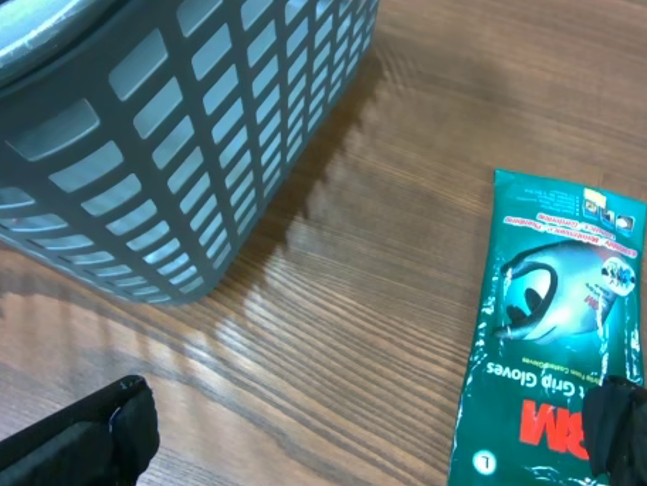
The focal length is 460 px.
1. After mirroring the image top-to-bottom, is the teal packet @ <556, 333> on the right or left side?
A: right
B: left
A
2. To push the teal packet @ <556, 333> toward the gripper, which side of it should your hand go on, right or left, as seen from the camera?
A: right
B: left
A
